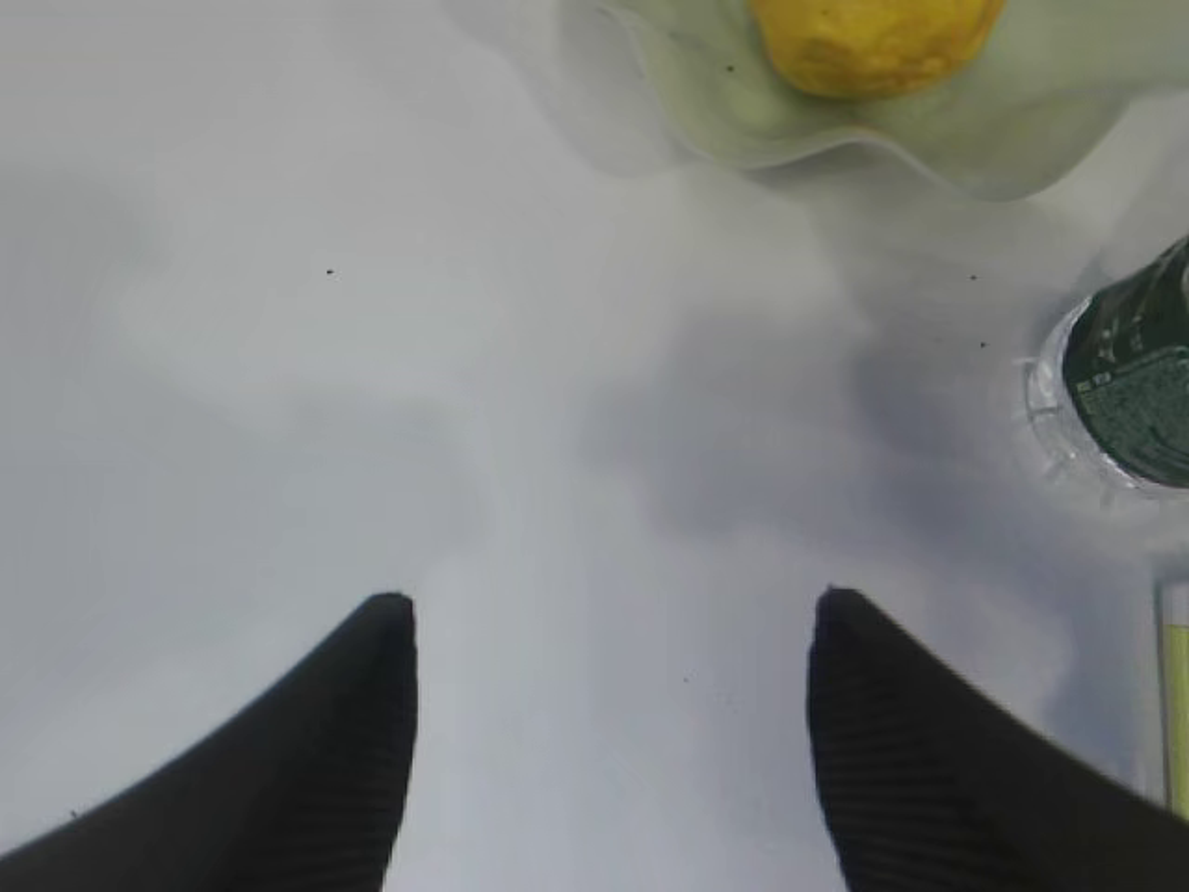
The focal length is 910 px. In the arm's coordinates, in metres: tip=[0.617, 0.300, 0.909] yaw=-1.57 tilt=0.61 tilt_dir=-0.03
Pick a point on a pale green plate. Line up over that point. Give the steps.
Pale green plate: pixel (1039, 129)
Spot straight below the gripper: (594, 651)
Offset right in the picture ≈ 0.118 m
Offset up in the picture ≈ 0.139 m
Picture right, in the arm's axes = (cos(yaw), sin(yaw)) = (cos(-1.57), sin(-1.57)) = (0.001, -1.000)
Picture up, in the arm's axes = (-sin(yaw), cos(yaw)) = (1.000, 0.001)
Move = offset right × picture right + offset up × picture up = 0.118 × (0.001, -1.000) + 0.139 × (1.000, 0.001) = (0.139, -0.118) m
New position = tip + move = (0.617, 0.300) + (0.139, -0.118) = (0.756, 0.182) m
Length of the move = √(0.139² + (-0.118)²) = 0.182 m
Lined up to begin with (within 0.02 m)? 0.182 ≥ 0.02, so no
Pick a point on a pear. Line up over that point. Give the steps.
Pear: pixel (864, 38)
Spot straight below the gripper: (594, 651)
Offset right in the picture ≈ 0.070 m
Offset up in the picture ≈ 0.162 m
Picture right, in the arm's axes = (cos(yaw), sin(yaw)) = (cos(-1.57), sin(-1.57)) = (0.001, -1.000)
Picture up, in the arm's axes = (-sin(yaw), cos(yaw)) = (1.000, 0.001)
Move = offset right × picture right + offset up × picture up = 0.070 × (0.001, -1.000) + 0.162 × (1.000, 0.001) = (0.162, -0.070) m
New position = tip + move = (0.617, 0.300) + (0.162, -0.070) = (0.779, 0.230) m
Length of the move = √(0.162² + (-0.070)²) = 0.176 m
Lined up to begin with (within 0.02 m)? 0.176 ≥ 0.02, so no
